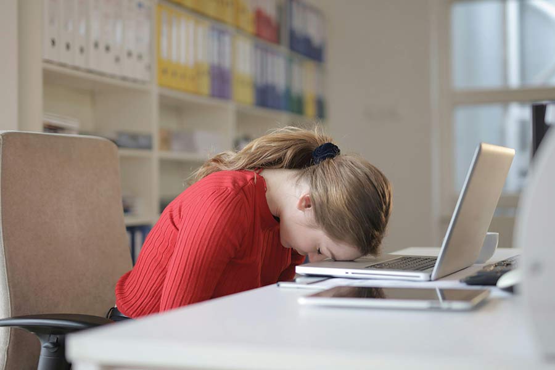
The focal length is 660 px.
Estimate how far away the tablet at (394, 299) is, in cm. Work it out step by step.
Edges: (304, 296), (486, 299)
Real span: about 22.5 cm
Span in the image = sqrt((486 - 304)^2 + (299 - 296)^2) = 182 px
Distance = focal length * real span / span in the image = 660 * 22.5 / 182 = 81.6 cm
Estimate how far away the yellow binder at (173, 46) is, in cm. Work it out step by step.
Edges: (173, 11), (174, 89)
Real span: about 36.4 cm
Span in the image = sqrt((174 - 173)^2 + (89 - 11)^2) = 78 px
Distance = focal length * real span / span in the image = 660 * 36.4 / 78 = 308.0 cm
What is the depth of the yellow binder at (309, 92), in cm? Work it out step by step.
Edges: (309, 60), (309, 117)
Real span: about 39.6 cm
Span in the image = 117 - 60 = 57 px
Distance = focal length * real span / span in the image = 660 * 39.6 / 57 = 458.5 cm
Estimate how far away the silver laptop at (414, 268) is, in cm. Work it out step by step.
Edges: (318, 276), (511, 148)
Real span: about 38.6 cm
Span in the image = sqrt((511 - 318)^2 + (276 - 148)^2) = 232 px
Distance = focal length * real span / span in the image = 660 * 38.6 / 232 = 109.8 cm
